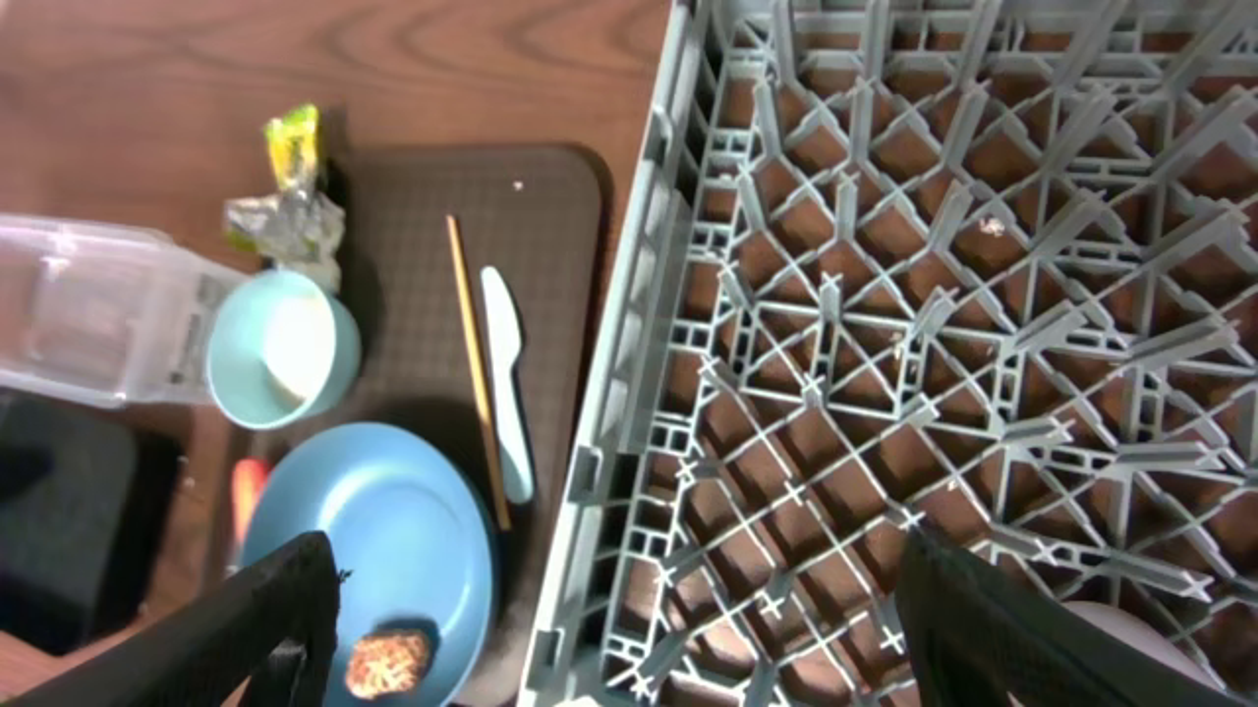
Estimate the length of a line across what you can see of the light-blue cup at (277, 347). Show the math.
Actual span ≈ 12.2 cm
Endpoints: (208, 372), (352, 321)
Span in the image = √((352 - 208)² + (372 - 321)²) = 153 px
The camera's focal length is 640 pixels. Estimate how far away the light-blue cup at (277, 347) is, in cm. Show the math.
Distance from the camera = focal length · actual span / span in the image = 640 · 12.2 / 153 = 51.0 cm
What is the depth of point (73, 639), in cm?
52.5
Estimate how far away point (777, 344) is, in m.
0.392
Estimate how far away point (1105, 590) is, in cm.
32.3
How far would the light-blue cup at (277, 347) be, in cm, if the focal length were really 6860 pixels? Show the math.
Distance from the camera = focal length · actual span / span in the image = 6860 · 12.2 / 153 = 547.0 cm
